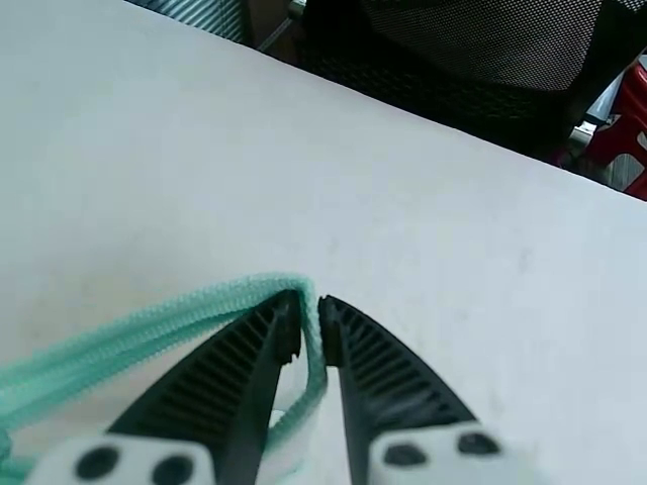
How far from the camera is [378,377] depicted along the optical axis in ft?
0.322

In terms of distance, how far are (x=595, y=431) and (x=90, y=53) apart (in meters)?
0.449

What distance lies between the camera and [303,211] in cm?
32.3

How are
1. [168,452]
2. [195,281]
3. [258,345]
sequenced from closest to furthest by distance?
1. [168,452]
2. [258,345]
3. [195,281]

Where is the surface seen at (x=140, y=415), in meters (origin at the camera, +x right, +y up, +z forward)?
(-0.037, -0.033, 0.087)

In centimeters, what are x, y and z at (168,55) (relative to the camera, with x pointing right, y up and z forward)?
(-13.2, 15.0, 36.5)

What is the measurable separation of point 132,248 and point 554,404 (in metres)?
0.288

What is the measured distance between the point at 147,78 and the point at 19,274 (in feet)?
0.559

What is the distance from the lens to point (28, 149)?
1.052 feet

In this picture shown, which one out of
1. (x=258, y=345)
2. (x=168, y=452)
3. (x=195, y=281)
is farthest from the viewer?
(x=195, y=281)

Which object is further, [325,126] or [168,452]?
[325,126]

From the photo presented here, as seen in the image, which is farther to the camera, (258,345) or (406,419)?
(258,345)

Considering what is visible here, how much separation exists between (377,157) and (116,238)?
0.632 feet

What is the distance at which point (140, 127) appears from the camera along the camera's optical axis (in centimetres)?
33.7

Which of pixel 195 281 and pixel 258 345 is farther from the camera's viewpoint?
pixel 195 281

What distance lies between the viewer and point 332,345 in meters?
0.126

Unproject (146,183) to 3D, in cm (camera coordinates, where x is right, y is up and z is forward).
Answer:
(-13.1, 4.2, 31.9)

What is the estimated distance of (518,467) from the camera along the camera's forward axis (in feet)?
0.242

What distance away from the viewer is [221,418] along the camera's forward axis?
8.6cm

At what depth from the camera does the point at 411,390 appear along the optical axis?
93 mm

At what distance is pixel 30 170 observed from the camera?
0.314m

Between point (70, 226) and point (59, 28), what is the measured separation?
17.9cm

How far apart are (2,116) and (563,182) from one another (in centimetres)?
42.0
